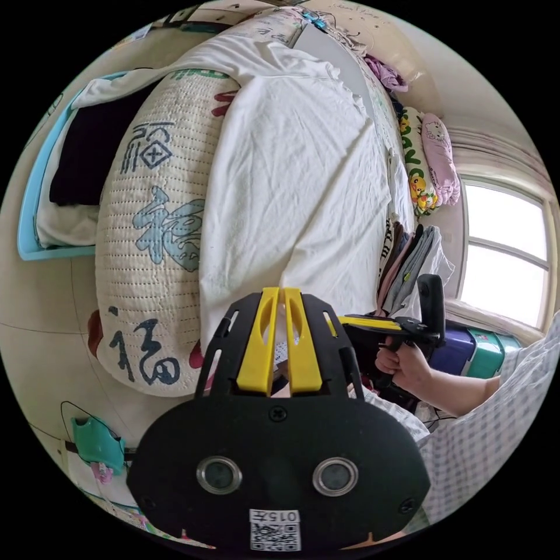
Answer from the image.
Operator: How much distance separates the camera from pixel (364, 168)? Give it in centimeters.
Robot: about 34.4 cm
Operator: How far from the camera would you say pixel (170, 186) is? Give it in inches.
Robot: about 5.0 in
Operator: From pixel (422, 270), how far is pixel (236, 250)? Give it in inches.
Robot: about 25.2 in
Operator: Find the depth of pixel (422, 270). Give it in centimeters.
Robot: about 47.4 cm
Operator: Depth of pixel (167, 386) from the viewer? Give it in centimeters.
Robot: about 15.9 cm
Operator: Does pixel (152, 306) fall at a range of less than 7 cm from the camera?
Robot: no
